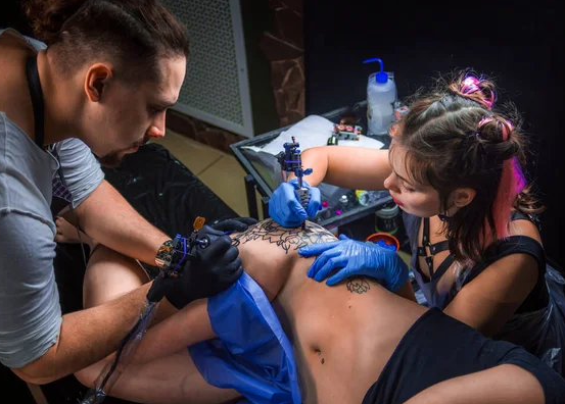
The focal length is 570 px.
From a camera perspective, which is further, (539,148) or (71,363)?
(539,148)

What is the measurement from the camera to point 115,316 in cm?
157

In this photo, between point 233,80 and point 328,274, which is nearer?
point 328,274

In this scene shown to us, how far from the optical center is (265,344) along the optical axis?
159 centimetres

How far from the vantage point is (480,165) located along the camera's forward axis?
4.66ft

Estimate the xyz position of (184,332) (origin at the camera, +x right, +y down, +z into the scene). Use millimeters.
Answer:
(-272, 362, 1591)

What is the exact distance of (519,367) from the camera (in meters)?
1.24

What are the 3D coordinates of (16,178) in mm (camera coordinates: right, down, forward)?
(-624, -56, 1344)

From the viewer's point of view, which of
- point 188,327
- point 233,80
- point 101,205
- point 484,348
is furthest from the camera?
point 233,80

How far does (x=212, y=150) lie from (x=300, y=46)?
3.41ft

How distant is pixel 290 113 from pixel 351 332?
1.79 meters

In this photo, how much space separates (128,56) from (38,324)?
697 millimetres

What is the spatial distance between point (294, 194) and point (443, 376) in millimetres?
649

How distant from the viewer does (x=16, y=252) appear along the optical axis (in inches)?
51.6

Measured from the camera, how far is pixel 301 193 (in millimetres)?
1675

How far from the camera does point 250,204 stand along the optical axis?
8.18 feet

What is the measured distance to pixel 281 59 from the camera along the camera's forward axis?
284 cm

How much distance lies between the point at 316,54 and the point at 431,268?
53.7 inches

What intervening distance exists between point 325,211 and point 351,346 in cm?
78

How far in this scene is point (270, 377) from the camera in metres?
1.58

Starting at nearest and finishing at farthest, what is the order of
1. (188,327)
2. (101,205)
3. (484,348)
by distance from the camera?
(484,348) → (188,327) → (101,205)

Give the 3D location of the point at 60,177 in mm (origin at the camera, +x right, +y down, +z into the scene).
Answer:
(-715, -81, 1844)

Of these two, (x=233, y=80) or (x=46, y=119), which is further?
(x=233, y=80)
